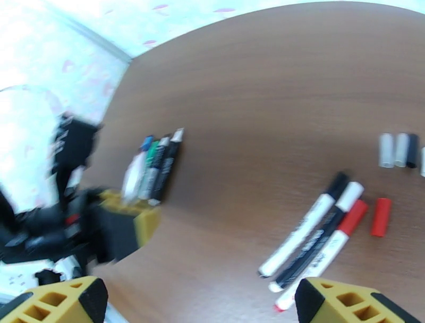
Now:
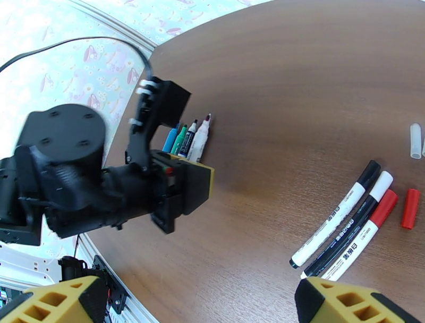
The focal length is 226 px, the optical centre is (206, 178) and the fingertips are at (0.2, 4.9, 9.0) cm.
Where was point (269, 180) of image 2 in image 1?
[239, 193]
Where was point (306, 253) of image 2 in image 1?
[274, 263]
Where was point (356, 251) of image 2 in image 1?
[325, 260]
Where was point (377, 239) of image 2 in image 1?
[347, 247]
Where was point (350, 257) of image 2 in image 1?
[319, 267]
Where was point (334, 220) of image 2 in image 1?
[303, 231]
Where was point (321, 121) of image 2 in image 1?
[290, 133]
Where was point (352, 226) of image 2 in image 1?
[321, 236]
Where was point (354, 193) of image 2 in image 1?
[321, 205]
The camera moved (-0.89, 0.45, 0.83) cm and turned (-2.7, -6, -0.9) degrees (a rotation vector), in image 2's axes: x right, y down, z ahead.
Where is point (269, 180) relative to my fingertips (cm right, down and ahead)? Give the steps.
Same point in image 1: (239, 193)
Lens distortion: small
With the camera's turn undone = (239, 193) rotated by (2.7, 6, 0.9) degrees = (263, 183)
Parallax in x = 263 - 269 = -6 px, too small to triangulate
Depth by eye: about 27.7 cm
Right of the camera: about 7.9 cm
Down from the camera: about 0.2 cm
From the fingertips = (right, down, depth) - fingertips = (7.9, 0.2, 27.7) - (0.2, 4.9, 9.0) = (7.7, -4.7, 18.7) cm
Is that point where the fingertips would close? no
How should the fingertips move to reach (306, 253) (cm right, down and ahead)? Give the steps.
Same point in image 1: (274, 263)
Lens distortion: small
With the camera's turn undone = (274, 263) rotated by (2.7, 6, 0.9) degrees = (298, 255)
Parallax in x = 298 - 306 = -8 px, too small to triangulate
Depth by eye: about 20.7 cm
Right of the camera: about 10.3 cm
Down from the camera: about 7.7 cm
From the fingertips = (right, down, depth) - fingertips = (10.3, 7.7, 20.7) - (0.2, 4.9, 9.0) = (10.1, 2.8, 11.7) cm
Is that point where the fingertips would close? no
